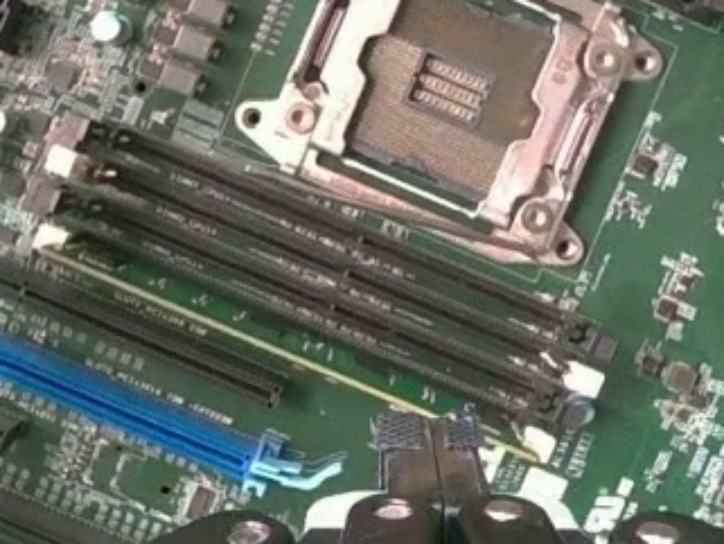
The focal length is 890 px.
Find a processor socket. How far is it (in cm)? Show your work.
Position in the image: (445, 100)
Edge pixels: (307, 33), (589, 146)
Apparent size = √((589 - 307)² + (146 - 33)²) = 304 px
Real size ≈ 8.2 cm
Depth = focal length · real size / apparent size = 890 · 8.2 / 304 = 24.0 cm
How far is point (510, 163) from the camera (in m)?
0.241
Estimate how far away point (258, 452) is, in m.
0.238
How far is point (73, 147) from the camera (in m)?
0.239
